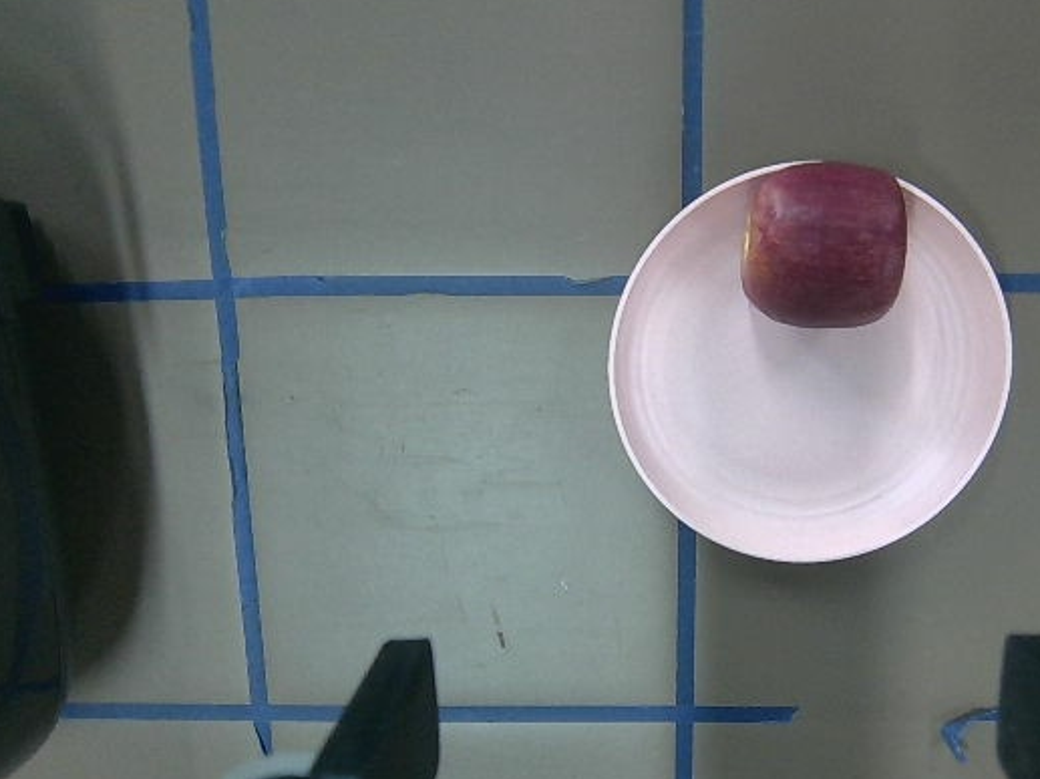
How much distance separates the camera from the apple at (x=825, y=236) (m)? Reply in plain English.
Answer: The apple at (x=825, y=236) is at a depth of 0.39 m.
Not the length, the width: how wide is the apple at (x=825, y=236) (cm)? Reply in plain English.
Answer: The real-world width of the apple at (x=825, y=236) is close to 7 cm.
